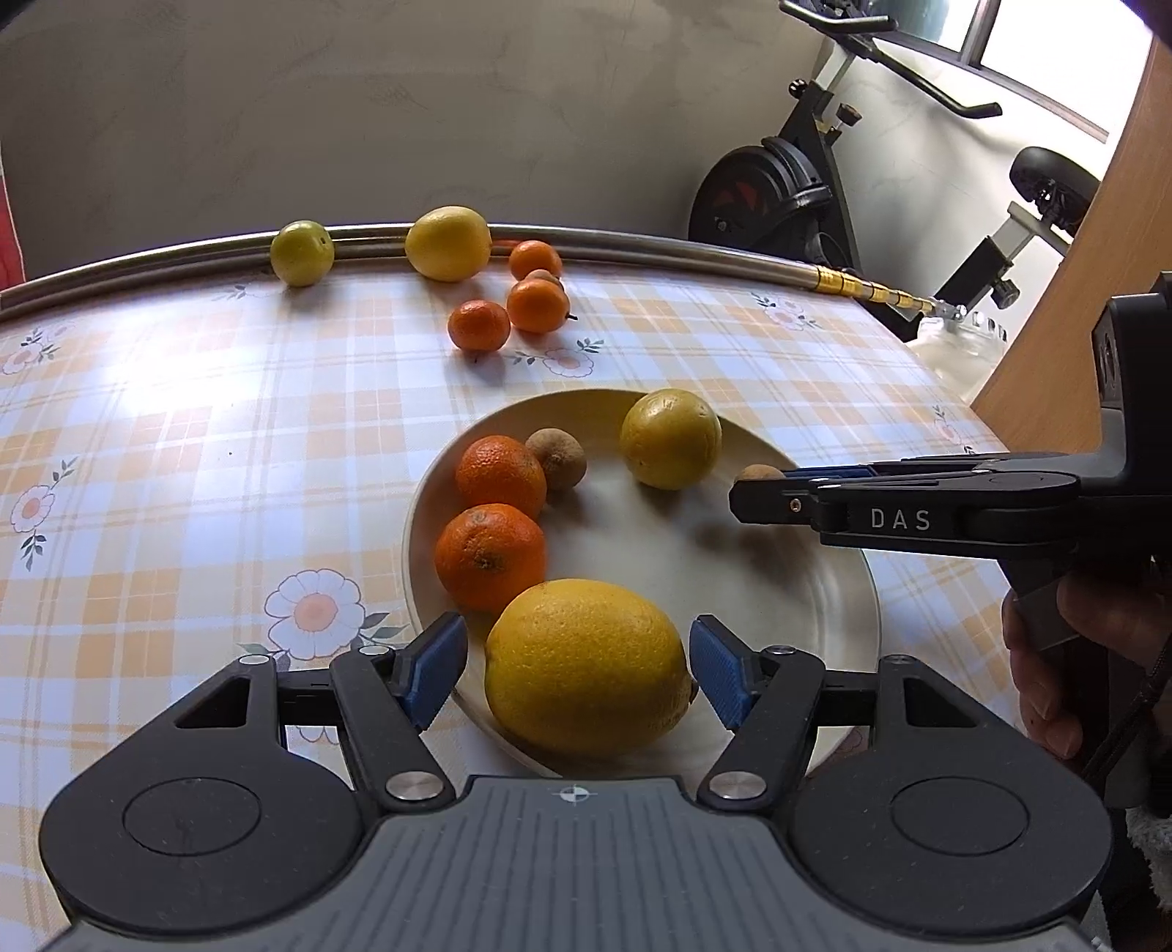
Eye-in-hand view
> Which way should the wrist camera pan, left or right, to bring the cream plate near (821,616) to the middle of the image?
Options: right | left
right
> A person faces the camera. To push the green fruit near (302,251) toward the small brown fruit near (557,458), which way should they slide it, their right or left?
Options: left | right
left
